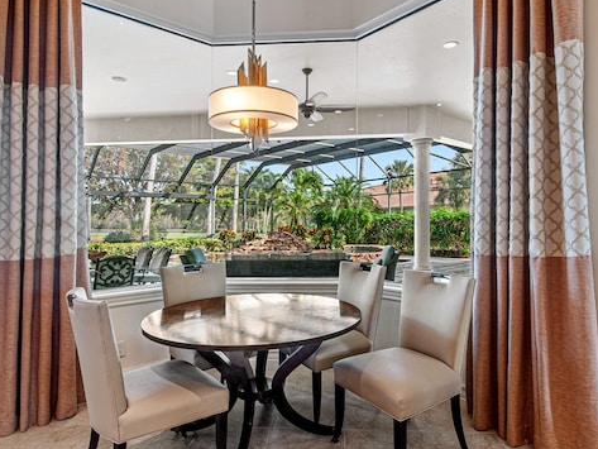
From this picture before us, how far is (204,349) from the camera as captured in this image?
1738mm

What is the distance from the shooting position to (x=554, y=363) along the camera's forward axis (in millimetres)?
1970

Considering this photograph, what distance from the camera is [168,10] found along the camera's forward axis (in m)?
3.44

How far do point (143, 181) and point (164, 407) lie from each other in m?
2.50

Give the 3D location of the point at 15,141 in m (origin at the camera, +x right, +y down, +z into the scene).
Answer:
(-1.74, -0.51, 2.41)

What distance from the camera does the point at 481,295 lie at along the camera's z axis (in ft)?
7.52

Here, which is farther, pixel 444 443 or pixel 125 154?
pixel 125 154

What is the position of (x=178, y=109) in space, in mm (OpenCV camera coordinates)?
(-1207, -1158, 3908)

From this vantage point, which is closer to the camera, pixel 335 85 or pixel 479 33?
pixel 479 33

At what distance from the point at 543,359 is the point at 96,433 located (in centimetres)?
231

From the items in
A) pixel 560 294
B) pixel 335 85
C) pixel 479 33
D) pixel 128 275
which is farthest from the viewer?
pixel 335 85

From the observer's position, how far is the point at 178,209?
3823 millimetres

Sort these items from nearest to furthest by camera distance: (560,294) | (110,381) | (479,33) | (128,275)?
1. (110,381)
2. (560,294)
3. (479,33)
4. (128,275)

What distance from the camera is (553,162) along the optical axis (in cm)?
205

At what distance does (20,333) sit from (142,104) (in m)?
2.32

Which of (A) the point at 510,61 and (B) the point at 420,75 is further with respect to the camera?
(B) the point at 420,75

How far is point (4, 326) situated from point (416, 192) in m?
3.50

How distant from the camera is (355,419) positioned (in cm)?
245

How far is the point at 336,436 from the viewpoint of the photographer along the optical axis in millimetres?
2201

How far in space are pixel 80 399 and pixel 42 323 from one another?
654 mm

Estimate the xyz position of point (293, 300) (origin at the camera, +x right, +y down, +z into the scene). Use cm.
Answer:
(-3, 53, 262)

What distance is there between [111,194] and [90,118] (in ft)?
2.25

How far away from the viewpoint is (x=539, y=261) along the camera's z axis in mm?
2006
